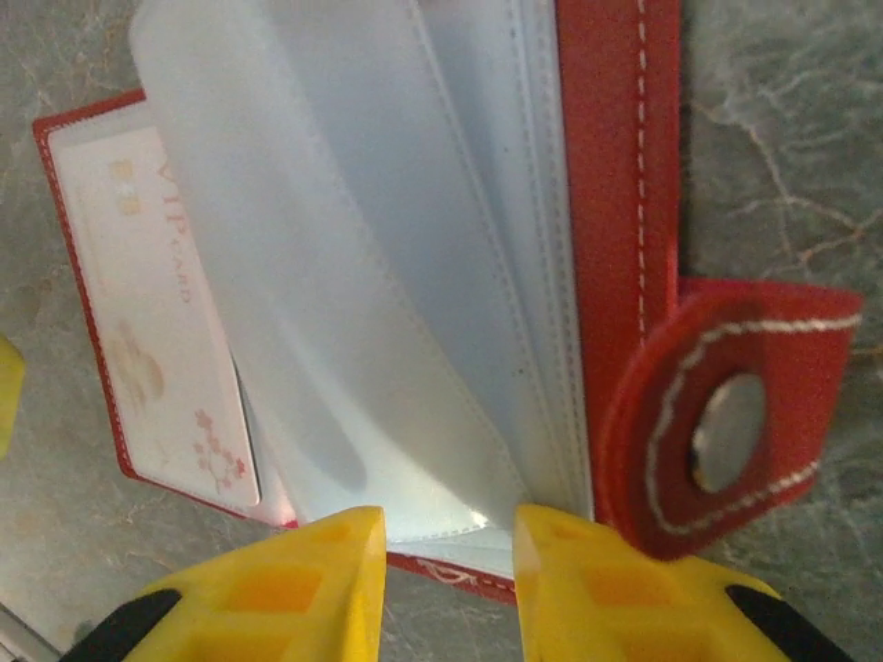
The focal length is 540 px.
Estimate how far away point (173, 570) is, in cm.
18.7
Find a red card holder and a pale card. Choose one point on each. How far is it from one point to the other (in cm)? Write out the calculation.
Red card holder: pixel (613, 152), depth ≈ 7.0 cm
Pale card: pixel (152, 317), depth ≈ 12.8 cm
Offset across the image ≈ 9.5 cm
Depth offset = 12.8 - 7.0 = 5.8 cm
Distance = √(offset across the image² + depth offset²) = √(9.5² + 5.8²) = 11.1 cm
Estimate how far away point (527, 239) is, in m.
0.079
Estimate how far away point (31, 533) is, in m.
0.263
